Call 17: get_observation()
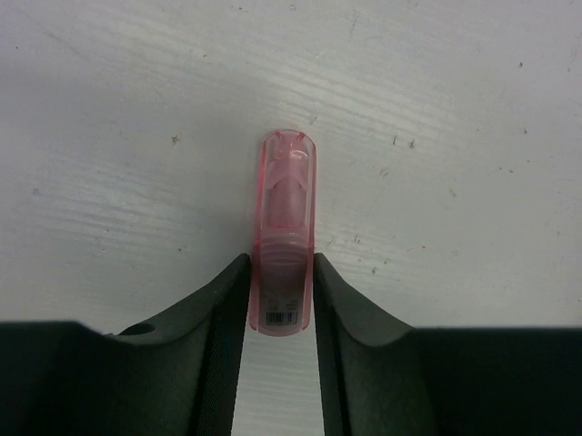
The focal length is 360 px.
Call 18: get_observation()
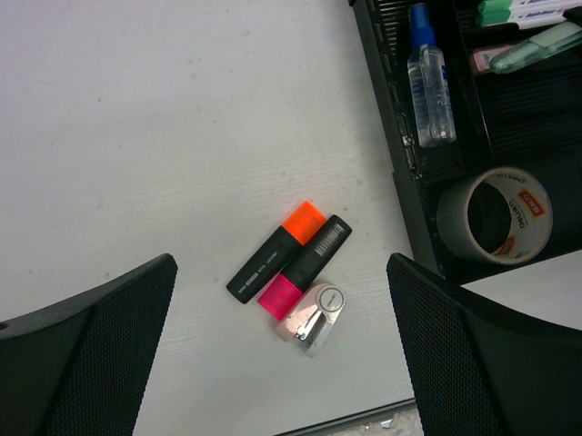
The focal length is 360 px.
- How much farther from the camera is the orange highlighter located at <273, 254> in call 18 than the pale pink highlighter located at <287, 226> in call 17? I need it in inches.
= 6.5
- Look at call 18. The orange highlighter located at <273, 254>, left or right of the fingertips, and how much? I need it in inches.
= left: 0.4
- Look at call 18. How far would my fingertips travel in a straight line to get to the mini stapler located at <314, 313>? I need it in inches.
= 6.4
